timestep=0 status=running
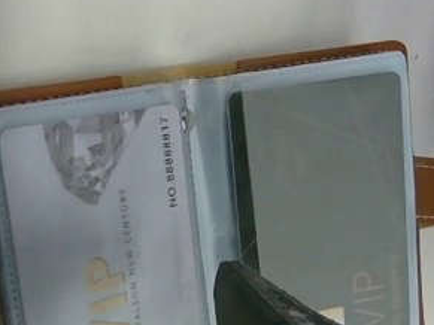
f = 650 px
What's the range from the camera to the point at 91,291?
155 millimetres

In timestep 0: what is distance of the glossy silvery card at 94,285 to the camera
156 millimetres

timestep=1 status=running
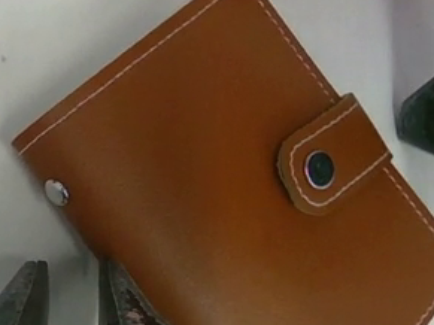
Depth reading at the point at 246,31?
172 millimetres

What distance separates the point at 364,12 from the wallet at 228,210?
88 millimetres

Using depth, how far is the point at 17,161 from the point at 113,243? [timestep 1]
31 millimetres

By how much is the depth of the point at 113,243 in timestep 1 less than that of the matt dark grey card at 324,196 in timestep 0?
51 millimetres

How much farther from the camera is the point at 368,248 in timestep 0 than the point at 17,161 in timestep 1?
58 millimetres

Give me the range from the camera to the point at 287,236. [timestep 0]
194 millimetres

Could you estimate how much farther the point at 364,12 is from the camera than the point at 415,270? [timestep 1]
31 millimetres

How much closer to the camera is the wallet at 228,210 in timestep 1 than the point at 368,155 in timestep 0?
45 millimetres

